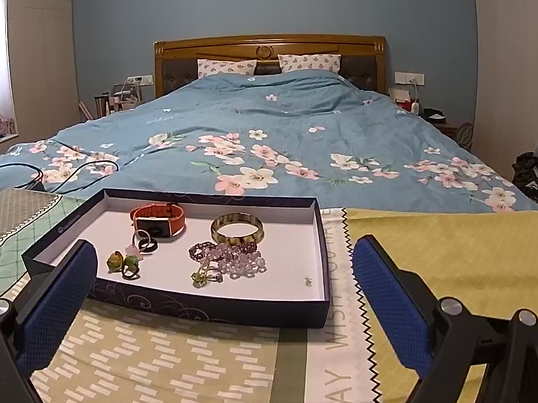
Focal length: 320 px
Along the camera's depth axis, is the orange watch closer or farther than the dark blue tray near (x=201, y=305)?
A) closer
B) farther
B

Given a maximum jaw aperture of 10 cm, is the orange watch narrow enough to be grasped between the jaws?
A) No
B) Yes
B

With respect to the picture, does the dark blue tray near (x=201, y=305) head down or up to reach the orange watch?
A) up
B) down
A

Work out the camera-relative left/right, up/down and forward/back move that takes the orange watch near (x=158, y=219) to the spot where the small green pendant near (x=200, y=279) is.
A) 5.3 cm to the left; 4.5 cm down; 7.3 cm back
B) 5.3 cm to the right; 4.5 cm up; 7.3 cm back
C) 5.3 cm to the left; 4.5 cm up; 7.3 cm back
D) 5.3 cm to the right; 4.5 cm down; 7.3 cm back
D

